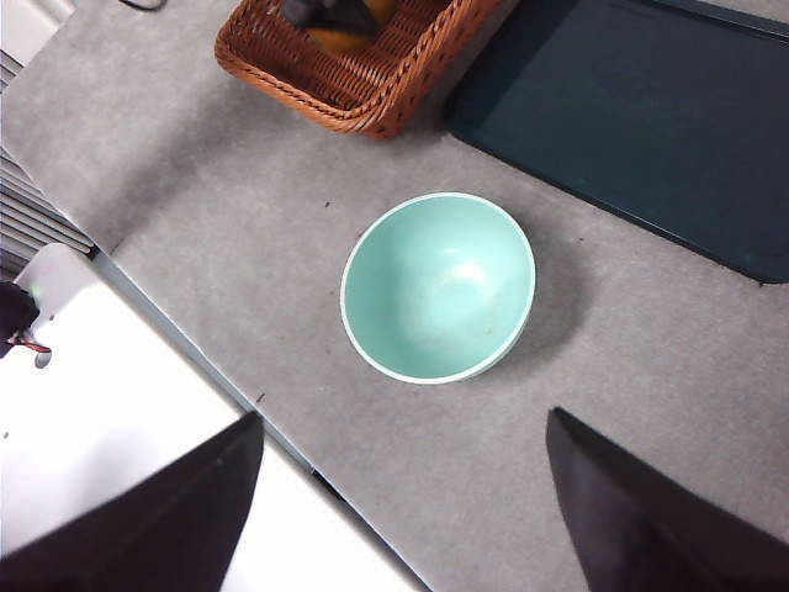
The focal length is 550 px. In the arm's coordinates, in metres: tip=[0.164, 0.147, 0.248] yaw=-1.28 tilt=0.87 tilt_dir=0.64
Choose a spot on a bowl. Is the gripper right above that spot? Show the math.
Bowl: pixel (437, 290)
Spot straight below the gripper: (550, 504)
Error right in the image ≈ -0.060 m
Error up in the image ≈ 0.137 m
Image right, in the arm's axes = (cos(yaw), sin(yaw)) = (cos(-1.28), sin(-1.28)) = (0.287, -0.958)
Image up, in the arm's axes = (-sin(yaw), cos(yaw)) = (0.958, 0.287)
Move = error right · image right + error up · image up = -0.060 · (0.287, -0.958) + 0.137 · (0.958, 0.287) = (0.114, 0.097) m
Goal = tip + move = (0.164, 0.147) + (0.114, 0.097) = (0.278, 0.244) m
Length of the move = √(0.114² + 0.097²) = 0.150 m
Lined up (within 0.02 m)? 0.150 ≥ 0.02, so no
